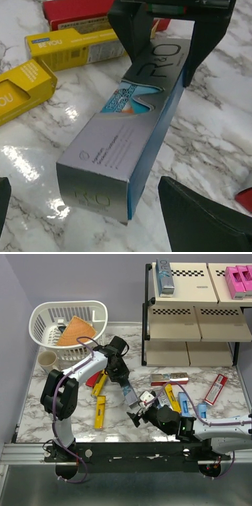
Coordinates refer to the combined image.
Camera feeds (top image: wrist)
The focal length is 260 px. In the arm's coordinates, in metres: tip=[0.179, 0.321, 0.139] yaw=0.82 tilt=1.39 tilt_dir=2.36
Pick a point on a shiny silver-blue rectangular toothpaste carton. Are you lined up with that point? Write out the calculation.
Shiny silver-blue rectangular toothpaste carton: at (145, 102)
Spot straight below the gripper: (80, 191)
Gap right in the picture ≈ 0.046 m
Gap up in the picture ≈ 0.068 m
Picture right, in the arm's axes = (cos(yaw), sin(yaw)) = (cos(0.82), sin(0.82)) = (0.682, 0.731)
Picture up, in the arm's axes = (-sin(yaw), cos(yaw)) = (-0.731, 0.682)
Move = gap right · picture right + gap up · picture up = 0.046 · (0.682, 0.731) + 0.068 · (-0.731, 0.682) = (-0.018, 0.080) m
Goal = tip + move = (0.179, 0.321) + (-0.018, 0.080) = (0.161, 0.401) m
Distance to move = √((-0.018)² + 0.080²) = 0.082 m
Lined up (within 0.02 m)? 0.082 ≥ 0.02, so no
